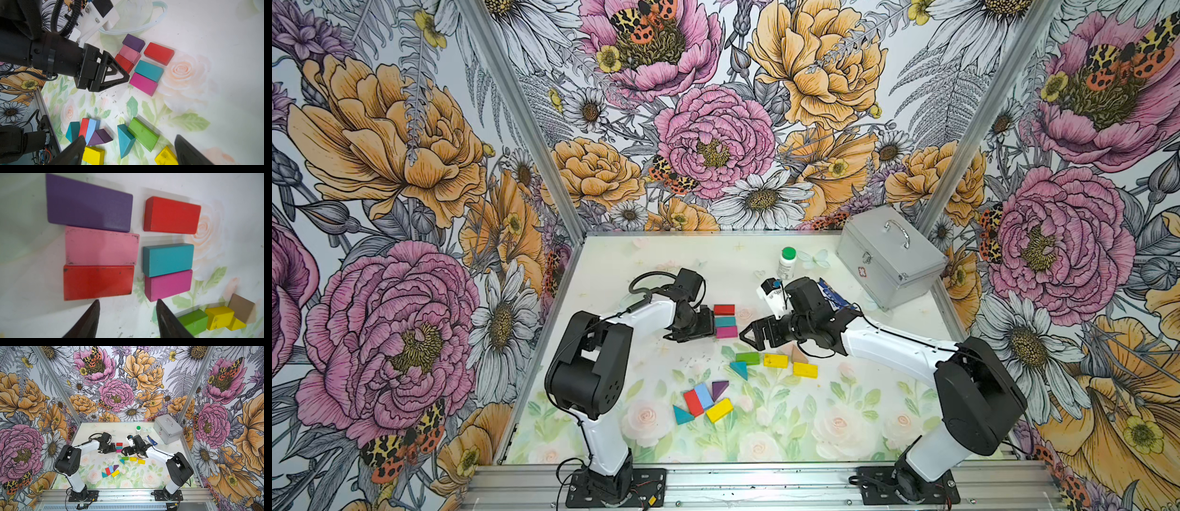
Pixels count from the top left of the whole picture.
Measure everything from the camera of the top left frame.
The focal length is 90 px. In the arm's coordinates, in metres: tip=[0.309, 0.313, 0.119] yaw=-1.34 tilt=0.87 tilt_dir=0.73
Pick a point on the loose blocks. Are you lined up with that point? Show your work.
Loose blocks: at (142, 134)
Spot straight below the gripper: (156, 127)
Offset right in the image ≈ -0.024 m
Offset up in the image ≈ -0.013 m
Image right, in the arm's axes = (cos(yaw), sin(yaw)) = (cos(-1.34), sin(-1.34)) = (0.229, -0.973)
Image up, in the arm's axes = (-sin(yaw), cos(yaw)) = (0.973, 0.229)
Move = offset right * image right + offset up * image up = -0.024 * (0.229, -0.973) + (-0.013) * (0.973, 0.229) = (-0.018, 0.020) m
Goal = tip + move = (0.309, 0.313) + (-0.018, 0.020) = (0.291, 0.333) m
Length of the move = sqrt((-0.018)^2 + 0.020^2) = 0.027 m
Lined up (within 0.02 m)? 0.027 >= 0.02, so no
